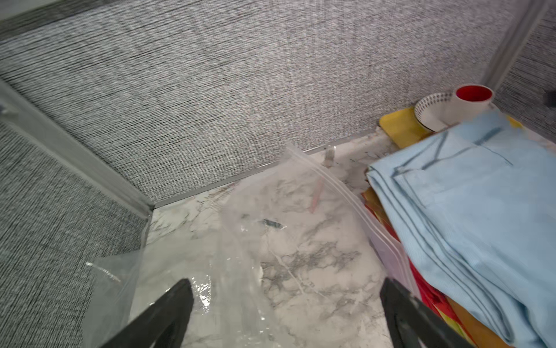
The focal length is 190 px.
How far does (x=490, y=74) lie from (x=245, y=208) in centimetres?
84.8

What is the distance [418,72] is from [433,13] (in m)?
0.13

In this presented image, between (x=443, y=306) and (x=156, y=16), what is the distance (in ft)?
2.13

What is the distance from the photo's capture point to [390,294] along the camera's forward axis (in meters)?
0.09

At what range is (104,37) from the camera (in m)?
0.37

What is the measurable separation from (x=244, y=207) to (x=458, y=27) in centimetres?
71.7

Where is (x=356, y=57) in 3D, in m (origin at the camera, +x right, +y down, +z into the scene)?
(0.189, -0.289, 0.502)

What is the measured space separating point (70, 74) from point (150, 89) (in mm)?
137

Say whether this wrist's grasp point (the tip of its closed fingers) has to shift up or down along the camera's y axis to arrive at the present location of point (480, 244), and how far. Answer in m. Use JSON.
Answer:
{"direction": "down", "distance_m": 0.020}

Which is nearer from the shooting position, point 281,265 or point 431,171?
point 431,171

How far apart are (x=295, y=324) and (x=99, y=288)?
470 mm

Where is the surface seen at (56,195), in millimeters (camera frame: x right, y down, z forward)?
(-510, 37, 435)

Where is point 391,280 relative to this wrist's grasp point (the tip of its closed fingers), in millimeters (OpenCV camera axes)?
(50, -5, -5)

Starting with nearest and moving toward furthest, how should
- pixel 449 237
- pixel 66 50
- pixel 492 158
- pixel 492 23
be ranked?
pixel 449 237
pixel 492 158
pixel 66 50
pixel 492 23

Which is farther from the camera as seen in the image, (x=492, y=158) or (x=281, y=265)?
(x=281, y=265)

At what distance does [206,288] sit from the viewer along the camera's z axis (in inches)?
17.10

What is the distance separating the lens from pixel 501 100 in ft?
1.98

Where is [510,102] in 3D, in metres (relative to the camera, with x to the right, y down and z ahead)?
(0.683, -0.211, 0.581)

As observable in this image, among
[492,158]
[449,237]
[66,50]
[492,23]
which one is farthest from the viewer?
[492,23]

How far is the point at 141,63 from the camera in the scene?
41.3cm

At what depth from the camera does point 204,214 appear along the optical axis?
0.55 metres

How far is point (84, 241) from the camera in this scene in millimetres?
462

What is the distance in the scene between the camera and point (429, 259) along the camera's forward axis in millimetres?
244

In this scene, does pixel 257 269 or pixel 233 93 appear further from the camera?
pixel 233 93

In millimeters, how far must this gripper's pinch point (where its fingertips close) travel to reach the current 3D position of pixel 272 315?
352

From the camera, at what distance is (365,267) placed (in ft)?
1.31

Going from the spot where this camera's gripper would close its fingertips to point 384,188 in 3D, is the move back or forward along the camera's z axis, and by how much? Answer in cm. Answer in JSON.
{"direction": "forward", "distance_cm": 19.3}
